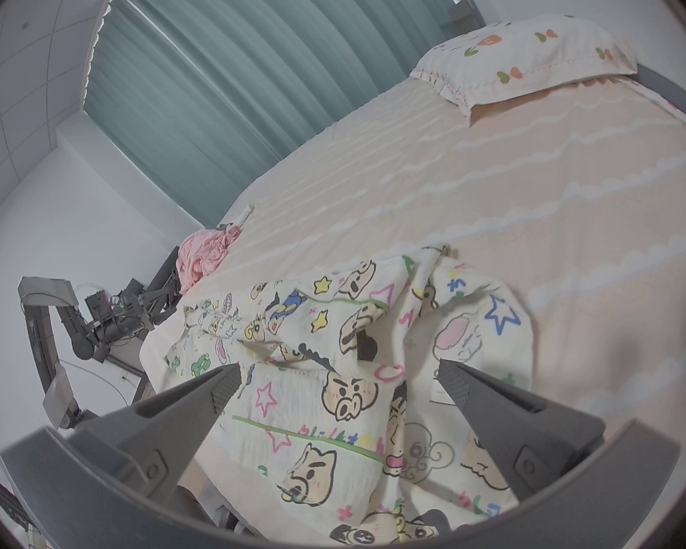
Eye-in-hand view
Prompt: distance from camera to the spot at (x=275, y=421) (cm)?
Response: Roughly 14.5 cm

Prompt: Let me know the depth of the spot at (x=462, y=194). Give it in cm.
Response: Roughly 19.9 cm

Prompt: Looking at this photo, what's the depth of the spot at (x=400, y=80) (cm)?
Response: Roughly 100.2 cm

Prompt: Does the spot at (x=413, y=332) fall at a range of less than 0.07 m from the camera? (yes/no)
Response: No

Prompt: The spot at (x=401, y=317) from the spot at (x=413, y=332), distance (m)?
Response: Roughly 0.027 m

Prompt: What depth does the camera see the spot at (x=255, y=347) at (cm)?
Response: Roughly 24.5 cm

